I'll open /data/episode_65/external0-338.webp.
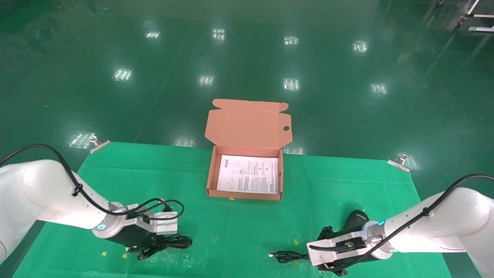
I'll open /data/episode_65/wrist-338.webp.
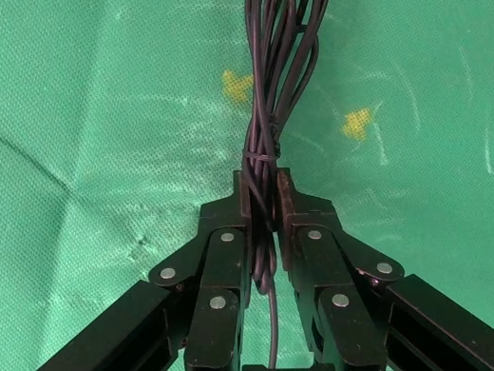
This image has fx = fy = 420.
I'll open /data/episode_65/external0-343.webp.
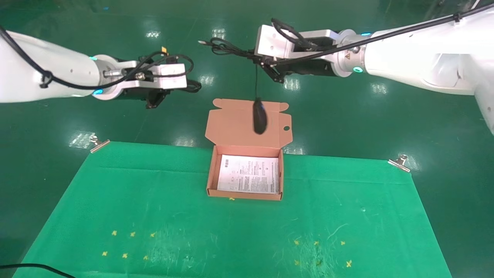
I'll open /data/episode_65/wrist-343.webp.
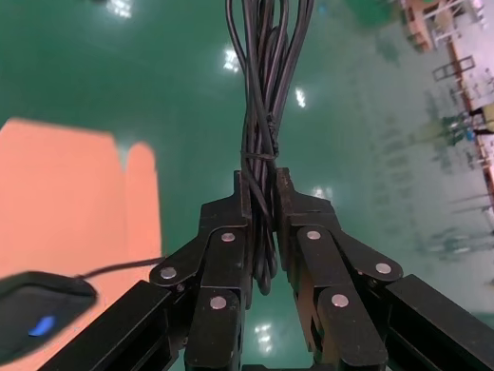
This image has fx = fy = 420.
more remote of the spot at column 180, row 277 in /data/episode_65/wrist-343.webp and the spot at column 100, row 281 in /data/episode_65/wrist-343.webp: The spot at column 100, row 281 in /data/episode_65/wrist-343.webp
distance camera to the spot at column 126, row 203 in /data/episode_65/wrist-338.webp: 16 cm
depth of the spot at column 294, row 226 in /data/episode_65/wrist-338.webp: 12 cm
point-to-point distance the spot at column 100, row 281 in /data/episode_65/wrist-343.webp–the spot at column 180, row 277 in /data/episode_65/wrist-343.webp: 42 cm
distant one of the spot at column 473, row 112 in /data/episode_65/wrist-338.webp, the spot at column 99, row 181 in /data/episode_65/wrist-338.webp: The spot at column 473, row 112 in /data/episode_65/wrist-338.webp
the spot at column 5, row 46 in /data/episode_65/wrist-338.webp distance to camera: 15 cm
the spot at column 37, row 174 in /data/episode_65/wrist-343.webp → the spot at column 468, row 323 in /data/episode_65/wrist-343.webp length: 47 cm
